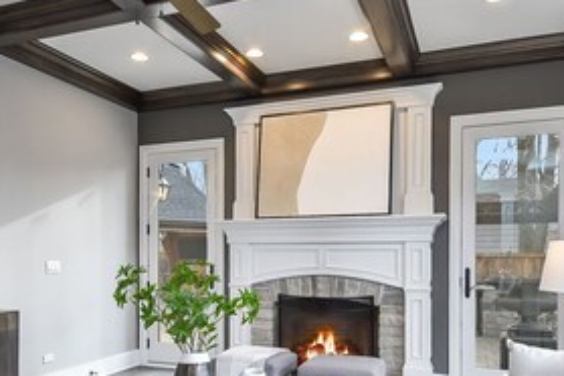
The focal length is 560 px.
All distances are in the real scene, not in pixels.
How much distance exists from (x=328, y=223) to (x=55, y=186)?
7.96 feet

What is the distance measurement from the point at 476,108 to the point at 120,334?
3.94 meters

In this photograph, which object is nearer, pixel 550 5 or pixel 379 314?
pixel 550 5

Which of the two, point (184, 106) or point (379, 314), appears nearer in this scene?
point (379, 314)

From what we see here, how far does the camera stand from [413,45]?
4.58 meters

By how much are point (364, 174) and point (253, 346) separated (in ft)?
5.89

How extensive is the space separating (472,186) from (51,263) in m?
3.62

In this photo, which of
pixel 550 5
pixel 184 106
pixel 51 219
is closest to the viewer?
pixel 550 5

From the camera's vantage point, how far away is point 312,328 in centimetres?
517

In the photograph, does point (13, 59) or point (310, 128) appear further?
point (310, 128)

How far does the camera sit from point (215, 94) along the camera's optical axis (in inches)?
222

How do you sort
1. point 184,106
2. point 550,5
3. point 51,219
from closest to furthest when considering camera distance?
point 550,5 < point 51,219 < point 184,106

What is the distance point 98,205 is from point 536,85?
3.98 m

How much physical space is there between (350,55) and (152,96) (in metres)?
2.12

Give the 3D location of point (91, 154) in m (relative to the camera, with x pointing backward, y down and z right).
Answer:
(-5.31, -0.30, -1.81)

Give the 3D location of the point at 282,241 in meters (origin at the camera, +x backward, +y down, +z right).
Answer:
(-5.28, 0.52, -0.01)

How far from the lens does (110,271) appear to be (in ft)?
18.0

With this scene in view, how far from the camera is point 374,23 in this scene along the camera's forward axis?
395cm

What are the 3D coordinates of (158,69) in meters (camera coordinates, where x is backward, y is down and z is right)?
(-5.18, -1.04, -1.13)

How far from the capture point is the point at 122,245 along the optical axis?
5.70 m

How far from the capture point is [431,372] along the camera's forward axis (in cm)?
465

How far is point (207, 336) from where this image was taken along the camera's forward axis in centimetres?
217

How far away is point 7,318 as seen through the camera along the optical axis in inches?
144
